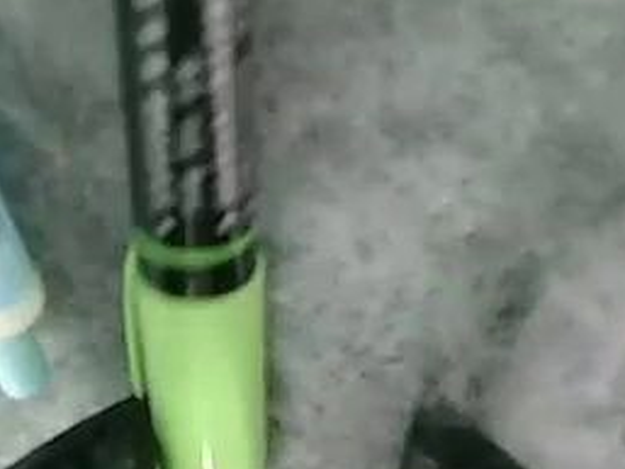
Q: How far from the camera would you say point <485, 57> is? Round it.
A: 10 cm.
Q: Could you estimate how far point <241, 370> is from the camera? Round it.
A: 12 cm.
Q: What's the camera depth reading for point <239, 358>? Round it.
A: 12 cm.
